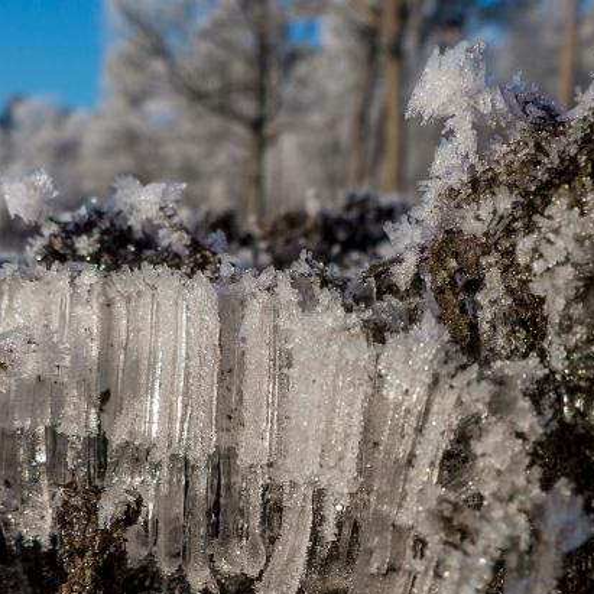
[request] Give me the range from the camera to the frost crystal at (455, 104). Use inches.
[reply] Roughly 4.9 inches from the viewpoint.
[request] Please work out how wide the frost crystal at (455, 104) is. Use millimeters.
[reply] I'd say 12 millimeters.
